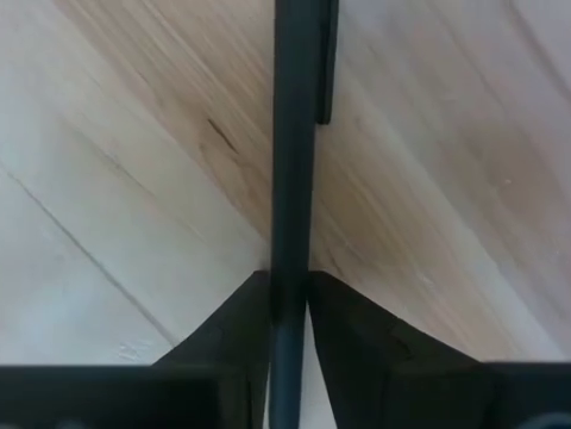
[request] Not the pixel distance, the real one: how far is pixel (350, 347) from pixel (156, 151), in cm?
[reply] The distance is about 6.3cm.
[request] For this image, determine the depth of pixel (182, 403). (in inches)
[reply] Its depth is about 1.4in.
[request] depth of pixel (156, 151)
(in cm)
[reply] 9.4cm from the camera.
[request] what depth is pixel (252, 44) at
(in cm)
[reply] 8.6cm.
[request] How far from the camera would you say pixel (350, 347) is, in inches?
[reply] About 2.9in.
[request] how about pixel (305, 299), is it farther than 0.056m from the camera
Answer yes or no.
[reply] yes
